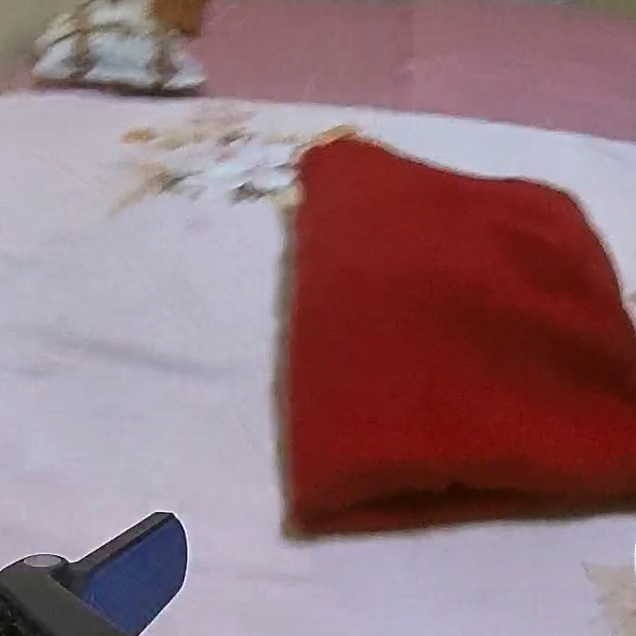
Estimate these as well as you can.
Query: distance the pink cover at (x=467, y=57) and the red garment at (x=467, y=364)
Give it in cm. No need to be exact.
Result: 135 cm.
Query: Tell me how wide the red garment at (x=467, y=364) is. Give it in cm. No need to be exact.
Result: 20 cm.
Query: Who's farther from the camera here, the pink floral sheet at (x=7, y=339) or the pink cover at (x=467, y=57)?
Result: The pink cover.
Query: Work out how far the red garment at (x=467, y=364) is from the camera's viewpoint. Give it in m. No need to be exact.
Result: 0.36 m.
